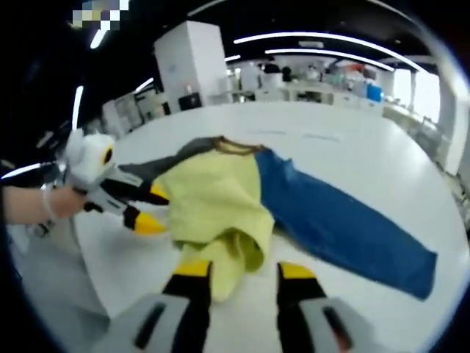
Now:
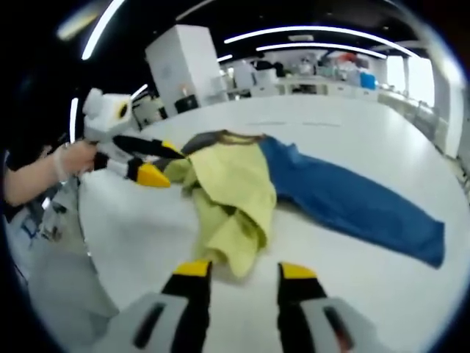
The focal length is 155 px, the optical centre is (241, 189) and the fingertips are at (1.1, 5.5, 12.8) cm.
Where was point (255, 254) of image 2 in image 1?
[242, 275]
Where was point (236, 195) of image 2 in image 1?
[226, 212]
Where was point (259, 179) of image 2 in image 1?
[251, 196]
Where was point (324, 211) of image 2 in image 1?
[314, 238]
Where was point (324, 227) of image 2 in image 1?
[312, 256]
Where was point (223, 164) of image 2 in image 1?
[217, 175]
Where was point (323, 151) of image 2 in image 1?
[320, 168]
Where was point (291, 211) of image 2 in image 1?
[280, 235]
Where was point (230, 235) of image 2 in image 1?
[215, 259]
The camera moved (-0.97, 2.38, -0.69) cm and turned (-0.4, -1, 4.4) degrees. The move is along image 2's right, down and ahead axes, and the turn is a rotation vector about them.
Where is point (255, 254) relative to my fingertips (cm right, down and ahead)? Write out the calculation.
In image 1: (242, 275)
Lens distortion: too large to triangulate
Depth ≈ 16.2 cm
Right of the camera ≈ 1.7 cm
Down from the camera ≈ 7.2 cm
From the fingertips = (right, down, depth) - fingertips = (1.7, 7.2, 16.2) - (1.1, 5.5, 12.8) = (0.6, 1.7, 3.4) cm
Would the fingertips close on that exact spot? no
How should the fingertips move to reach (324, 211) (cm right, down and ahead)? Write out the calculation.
In image 1: (314, 238)
Lens distortion: too large to triangulate
Depth ≈ 17.6 cm
Right of the camera ≈ 10.7 cm
Down from the camera ≈ 2.7 cm
From the fingertips = (right, down, depth) - fingertips = (10.7, 2.7, 17.6) - (1.1, 5.5, 12.8) = (9.6, -2.8, 4.8) cm
Would the fingertips close on that exact spot? no
